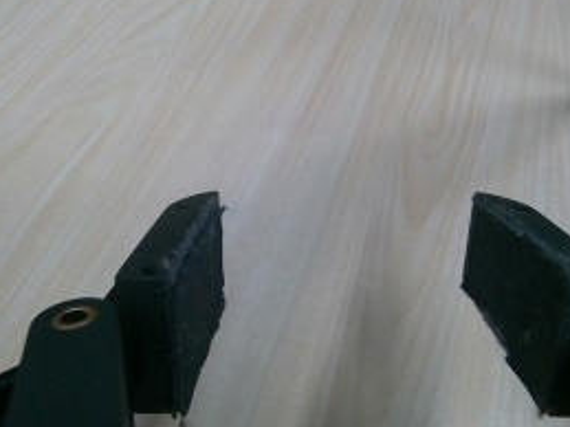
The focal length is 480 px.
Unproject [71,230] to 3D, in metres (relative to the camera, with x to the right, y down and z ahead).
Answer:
(-0.090, 0.007, 0.206)

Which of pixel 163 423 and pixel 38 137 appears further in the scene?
pixel 38 137

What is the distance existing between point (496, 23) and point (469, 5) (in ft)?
0.073

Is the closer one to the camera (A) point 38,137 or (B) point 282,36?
(A) point 38,137

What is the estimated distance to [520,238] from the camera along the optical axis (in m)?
0.083

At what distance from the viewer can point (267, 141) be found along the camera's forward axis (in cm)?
22.8

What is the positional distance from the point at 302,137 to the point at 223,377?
11.6cm

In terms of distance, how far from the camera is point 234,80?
0.257 meters

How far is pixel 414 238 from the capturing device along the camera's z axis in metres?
0.191

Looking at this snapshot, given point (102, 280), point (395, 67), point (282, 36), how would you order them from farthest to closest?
1. point (282, 36)
2. point (395, 67)
3. point (102, 280)

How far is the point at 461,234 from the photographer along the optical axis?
7.52 inches

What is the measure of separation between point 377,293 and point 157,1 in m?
0.244

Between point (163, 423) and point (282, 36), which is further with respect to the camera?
point (282, 36)

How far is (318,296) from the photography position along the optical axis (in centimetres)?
18.0

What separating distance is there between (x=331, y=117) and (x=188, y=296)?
0.564 feet

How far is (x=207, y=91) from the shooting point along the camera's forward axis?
0.254 m

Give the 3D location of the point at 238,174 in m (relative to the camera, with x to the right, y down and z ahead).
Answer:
(-0.021, -0.018, 0.218)

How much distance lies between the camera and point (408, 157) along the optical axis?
217 mm

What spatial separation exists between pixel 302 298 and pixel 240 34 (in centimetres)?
17.5

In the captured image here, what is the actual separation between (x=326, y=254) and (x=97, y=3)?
0.792 ft

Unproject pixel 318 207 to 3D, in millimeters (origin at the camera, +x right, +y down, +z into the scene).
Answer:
(14, -2, 204)

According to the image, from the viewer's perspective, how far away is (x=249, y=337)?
0.566 ft

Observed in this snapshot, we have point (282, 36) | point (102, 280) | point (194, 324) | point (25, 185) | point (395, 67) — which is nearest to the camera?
point (194, 324)
